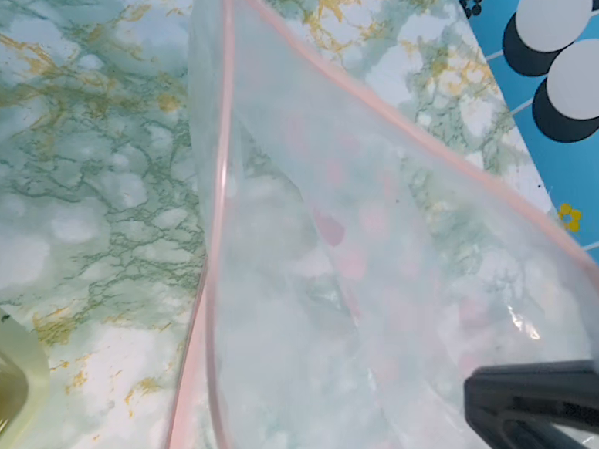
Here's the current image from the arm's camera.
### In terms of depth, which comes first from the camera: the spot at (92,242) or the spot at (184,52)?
spot at (92,242)

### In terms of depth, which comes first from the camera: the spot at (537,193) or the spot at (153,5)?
spot at (153,5)

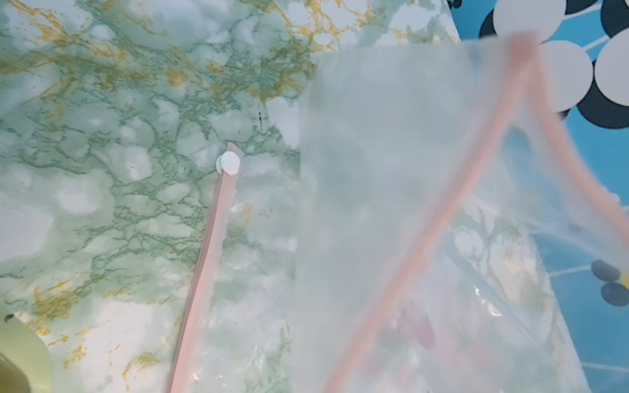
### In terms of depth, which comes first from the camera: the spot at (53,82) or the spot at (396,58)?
spot at (53,82)

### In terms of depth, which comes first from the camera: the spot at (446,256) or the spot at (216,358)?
spot at (216,358)

